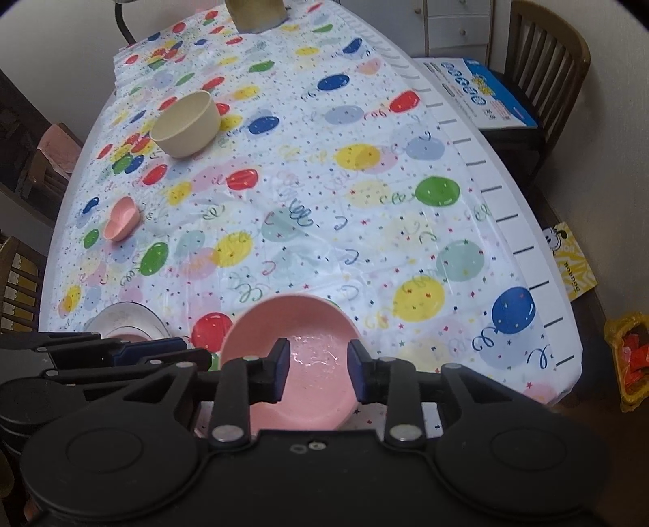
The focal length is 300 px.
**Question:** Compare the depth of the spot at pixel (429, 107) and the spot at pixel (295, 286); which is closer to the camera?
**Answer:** spot at pixel (295, 286)

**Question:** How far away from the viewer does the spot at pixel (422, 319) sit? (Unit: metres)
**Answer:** 0.246

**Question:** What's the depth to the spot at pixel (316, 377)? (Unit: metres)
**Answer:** 0.212

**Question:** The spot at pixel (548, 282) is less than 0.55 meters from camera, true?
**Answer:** Yes.

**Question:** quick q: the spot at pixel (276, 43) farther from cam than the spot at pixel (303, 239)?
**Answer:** Yes.

